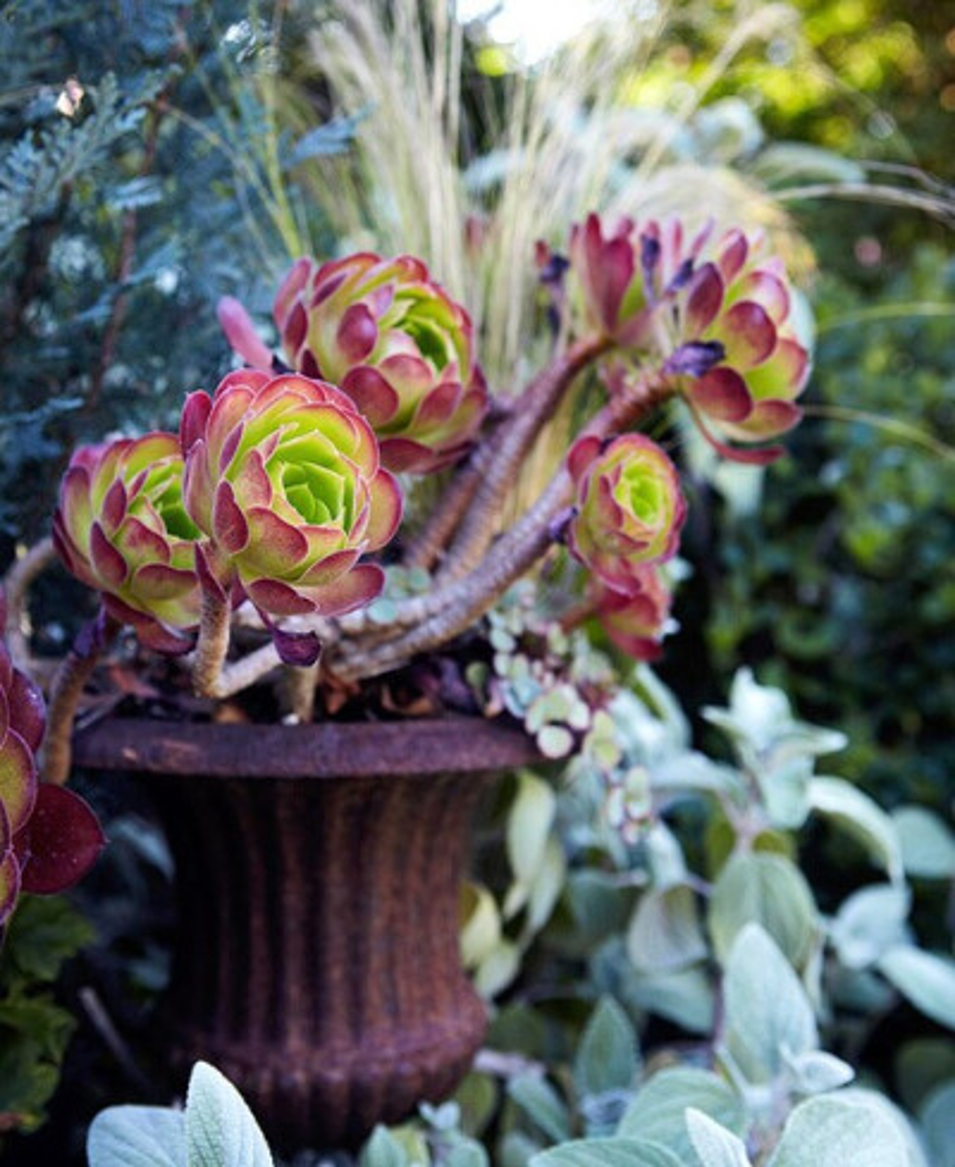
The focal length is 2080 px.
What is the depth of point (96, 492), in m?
1.362
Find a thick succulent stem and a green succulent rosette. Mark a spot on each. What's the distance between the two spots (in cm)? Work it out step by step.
Thick succulent stem: pixel (502, 554), depth ≈ 150.3 cm
Green succulent rosette: pixel (380, 352), depth ≈ 139.9 cm
Offset in the image plane ≈ 15.8 cm
Depth offset = 150.3 - 139.9 = 10.4 cm
Total distance = sqrt(offset in the image plane^2 + depth offset^2) = sqrt(15.8^2 + 10.4^2) = 18.9 cm
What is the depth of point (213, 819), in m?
1.586
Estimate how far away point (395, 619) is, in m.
1.518
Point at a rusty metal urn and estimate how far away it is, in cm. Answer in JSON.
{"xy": [318, 905], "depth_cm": 159.7}
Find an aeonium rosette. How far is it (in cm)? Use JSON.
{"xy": [287, 495], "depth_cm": 123.1}
